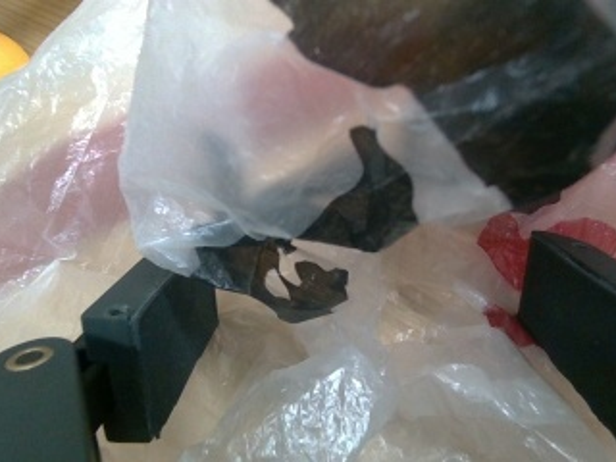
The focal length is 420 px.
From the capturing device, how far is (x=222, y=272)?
7.1 cm

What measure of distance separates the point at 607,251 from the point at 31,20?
22.0 centimetres

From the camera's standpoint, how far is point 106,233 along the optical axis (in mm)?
101

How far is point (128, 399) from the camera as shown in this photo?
0.228 ft

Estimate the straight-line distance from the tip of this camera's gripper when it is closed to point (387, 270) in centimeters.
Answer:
1.9

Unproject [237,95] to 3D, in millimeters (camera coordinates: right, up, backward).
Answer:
(-9, 17, -52)

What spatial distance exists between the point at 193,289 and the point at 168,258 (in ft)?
0.053

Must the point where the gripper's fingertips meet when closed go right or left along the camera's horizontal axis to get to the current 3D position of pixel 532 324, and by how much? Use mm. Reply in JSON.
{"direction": "right", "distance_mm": 33}

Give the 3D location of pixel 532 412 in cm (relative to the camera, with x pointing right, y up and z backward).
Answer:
(4.2, -3.4, -7.6)

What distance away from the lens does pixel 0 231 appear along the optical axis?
9.8 centimetres

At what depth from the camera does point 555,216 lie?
9.3 cm

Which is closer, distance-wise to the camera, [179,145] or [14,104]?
[179,145]

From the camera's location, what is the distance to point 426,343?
0.287 ft

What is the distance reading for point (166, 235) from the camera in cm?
6.7

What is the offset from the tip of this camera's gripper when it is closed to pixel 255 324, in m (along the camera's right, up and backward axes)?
(-0.028, -0.015, 0.015)

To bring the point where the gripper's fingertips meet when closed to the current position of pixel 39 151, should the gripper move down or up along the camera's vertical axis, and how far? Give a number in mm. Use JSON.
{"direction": "up", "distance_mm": 24}

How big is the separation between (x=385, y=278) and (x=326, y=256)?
0.027 m

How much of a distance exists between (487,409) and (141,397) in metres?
0.061

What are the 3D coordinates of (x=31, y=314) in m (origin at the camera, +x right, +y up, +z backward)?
(-0.060, -0.018, -0.095)

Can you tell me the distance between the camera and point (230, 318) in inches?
3.89

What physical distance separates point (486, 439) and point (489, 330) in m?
0.022

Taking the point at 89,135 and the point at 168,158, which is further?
the point at 89,135

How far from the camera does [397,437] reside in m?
0.078
